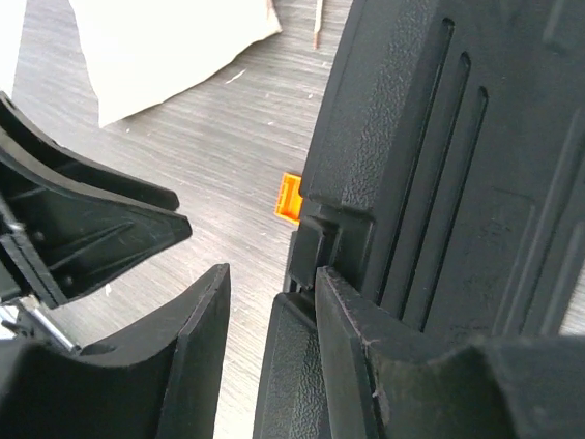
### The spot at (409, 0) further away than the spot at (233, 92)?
Nope.

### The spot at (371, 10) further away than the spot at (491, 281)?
Nope.

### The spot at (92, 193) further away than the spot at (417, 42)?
Yep.

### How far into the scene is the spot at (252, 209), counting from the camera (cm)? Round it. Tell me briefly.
Somewhere near 36cm.

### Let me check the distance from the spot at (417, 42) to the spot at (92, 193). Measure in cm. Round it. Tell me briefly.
About 16cm.

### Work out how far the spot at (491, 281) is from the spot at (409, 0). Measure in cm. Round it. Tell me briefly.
Estimated: 12cm.

